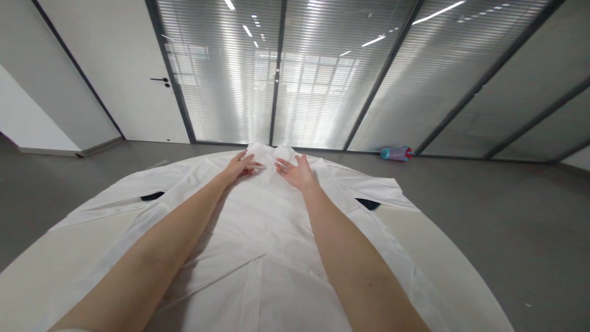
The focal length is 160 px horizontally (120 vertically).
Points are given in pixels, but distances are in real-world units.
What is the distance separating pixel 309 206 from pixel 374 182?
252 millimetres

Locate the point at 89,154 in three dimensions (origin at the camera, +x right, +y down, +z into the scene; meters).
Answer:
(-2.651, -0.192, 1.712)

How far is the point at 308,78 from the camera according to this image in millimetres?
6172

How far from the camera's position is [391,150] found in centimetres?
235.7

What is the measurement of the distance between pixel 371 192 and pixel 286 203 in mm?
244

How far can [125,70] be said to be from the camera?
1365mm

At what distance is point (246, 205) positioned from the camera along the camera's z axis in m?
0.364

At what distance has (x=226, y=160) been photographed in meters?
0.509

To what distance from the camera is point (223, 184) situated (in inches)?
14.85

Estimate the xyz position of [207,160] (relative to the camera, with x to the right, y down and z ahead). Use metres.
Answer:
(-0.291, -0.022, 0.491)

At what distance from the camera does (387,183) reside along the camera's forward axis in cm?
52.4

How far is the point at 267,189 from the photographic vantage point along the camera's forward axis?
0.422 metres

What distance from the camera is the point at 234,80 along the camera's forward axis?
3227 mm

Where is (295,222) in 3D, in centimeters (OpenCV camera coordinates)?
(-0.1, 15.7, 34.4)
